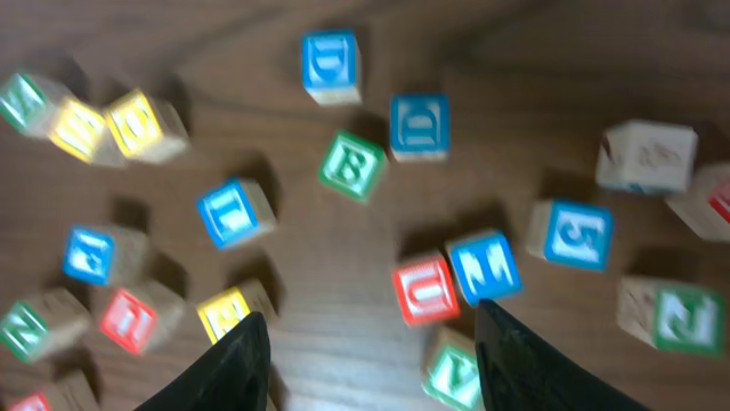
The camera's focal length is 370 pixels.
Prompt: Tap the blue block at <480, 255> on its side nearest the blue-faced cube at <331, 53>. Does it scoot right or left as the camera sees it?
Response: Right

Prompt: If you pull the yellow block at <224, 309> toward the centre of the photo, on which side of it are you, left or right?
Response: Right

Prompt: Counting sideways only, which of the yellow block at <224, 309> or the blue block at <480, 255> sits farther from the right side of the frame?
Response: The yellow block

